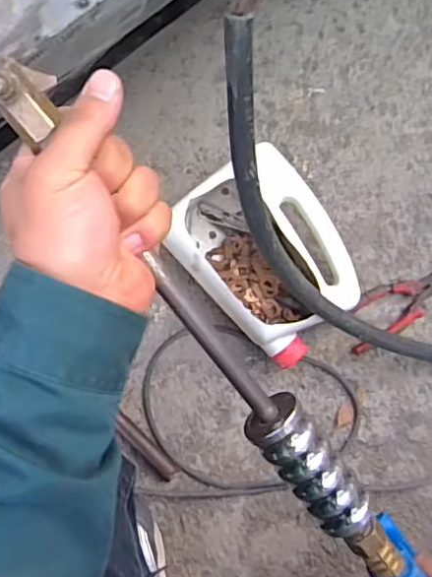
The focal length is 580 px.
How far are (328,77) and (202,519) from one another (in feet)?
1.967

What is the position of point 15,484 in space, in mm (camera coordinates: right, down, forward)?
(-93, 91, 265)

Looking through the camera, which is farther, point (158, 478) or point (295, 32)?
point (295, 32)

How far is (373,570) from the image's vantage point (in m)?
0.421

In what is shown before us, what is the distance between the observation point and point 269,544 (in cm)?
71.3

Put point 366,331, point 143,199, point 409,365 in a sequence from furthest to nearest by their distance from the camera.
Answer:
point 409,365
point 366,331
point 143,199

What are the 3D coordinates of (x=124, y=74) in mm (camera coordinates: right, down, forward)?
(-124, -290, 784)

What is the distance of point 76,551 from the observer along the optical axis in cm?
31.7

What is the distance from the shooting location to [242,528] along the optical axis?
2.335ft

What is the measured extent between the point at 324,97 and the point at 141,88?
0.810 feet

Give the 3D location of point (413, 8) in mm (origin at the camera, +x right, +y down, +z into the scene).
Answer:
(273, -387, 800)

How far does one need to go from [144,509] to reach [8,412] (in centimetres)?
45.6

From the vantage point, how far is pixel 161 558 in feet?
2.192

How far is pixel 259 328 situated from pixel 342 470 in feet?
0.923

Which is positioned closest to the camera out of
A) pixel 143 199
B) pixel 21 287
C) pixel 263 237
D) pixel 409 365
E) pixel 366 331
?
pixel 21 287

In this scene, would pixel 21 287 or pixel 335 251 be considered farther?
pixel 335 251

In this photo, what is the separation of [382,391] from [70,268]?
21.84 inches

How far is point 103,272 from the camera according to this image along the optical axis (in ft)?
0.957

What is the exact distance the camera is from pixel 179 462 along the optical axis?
2.347 ft

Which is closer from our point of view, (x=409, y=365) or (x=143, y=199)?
(x=143, y=199)

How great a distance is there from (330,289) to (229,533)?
1.060 feet

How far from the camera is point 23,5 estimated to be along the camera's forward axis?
11.76 inches

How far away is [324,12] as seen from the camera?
79.6 cm
